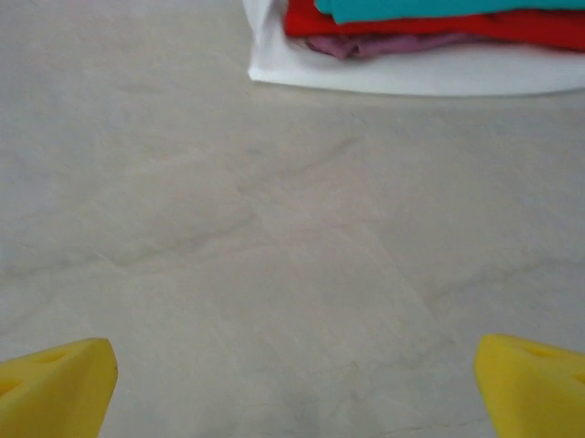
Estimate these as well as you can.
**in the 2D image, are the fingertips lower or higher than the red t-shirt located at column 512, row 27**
In the 2D image, the fingertips appear lower than the red t-shirt located at column 512, row 27.

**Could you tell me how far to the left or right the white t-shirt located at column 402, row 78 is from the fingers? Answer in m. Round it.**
I'd say 0.09 m right.

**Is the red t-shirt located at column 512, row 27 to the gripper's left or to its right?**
The red t-shirt located at column 512, row 27? right.

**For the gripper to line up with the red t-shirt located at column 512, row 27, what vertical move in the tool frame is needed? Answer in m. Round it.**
It's 0.08 m up.

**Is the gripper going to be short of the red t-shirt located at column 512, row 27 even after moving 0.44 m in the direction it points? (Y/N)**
N

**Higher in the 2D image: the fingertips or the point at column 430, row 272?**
The point at column 430, row 272 is higher in the 2D image.

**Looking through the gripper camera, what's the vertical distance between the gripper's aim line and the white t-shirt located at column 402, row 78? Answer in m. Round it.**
Just 0.05 m up.

